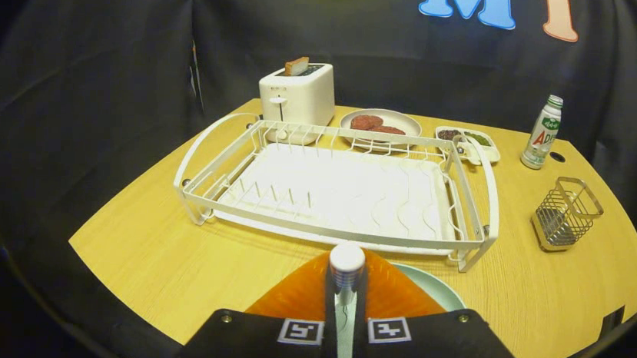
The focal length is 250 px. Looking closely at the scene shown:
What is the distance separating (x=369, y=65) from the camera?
73.4 cm

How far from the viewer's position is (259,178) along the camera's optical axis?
46.1cm

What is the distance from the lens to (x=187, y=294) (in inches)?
9.87

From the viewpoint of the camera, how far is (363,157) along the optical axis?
499 millimetres

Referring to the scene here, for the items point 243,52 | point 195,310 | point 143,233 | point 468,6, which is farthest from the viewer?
point 243,52

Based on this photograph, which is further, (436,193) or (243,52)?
(243,52)

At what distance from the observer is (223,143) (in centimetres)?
59.1

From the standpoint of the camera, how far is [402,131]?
1.923ft

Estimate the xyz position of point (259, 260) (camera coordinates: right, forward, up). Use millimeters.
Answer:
(-78, 306, -121)

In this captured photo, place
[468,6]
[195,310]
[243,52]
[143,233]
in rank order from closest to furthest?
[195,310], [143,233], [468,6], [243,52]

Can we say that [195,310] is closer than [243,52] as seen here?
Yes

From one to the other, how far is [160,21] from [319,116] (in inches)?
29.10

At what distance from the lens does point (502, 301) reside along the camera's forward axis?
205 millimetres

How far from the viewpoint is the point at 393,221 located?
0.355 meters

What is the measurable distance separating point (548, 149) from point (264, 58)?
92.1 centimetres

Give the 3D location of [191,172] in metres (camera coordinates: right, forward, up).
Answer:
(-0.270, 0.487, 0.010)

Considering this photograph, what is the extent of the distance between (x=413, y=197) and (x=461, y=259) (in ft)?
0.509

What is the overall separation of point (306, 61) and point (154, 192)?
0.497 metres

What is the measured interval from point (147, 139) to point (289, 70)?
64.7cm

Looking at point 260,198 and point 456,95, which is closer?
point 260,198

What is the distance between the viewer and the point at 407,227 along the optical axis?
1.118 ft

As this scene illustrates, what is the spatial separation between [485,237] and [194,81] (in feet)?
3.565

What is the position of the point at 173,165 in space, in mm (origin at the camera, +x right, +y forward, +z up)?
(-345, 525, 27)
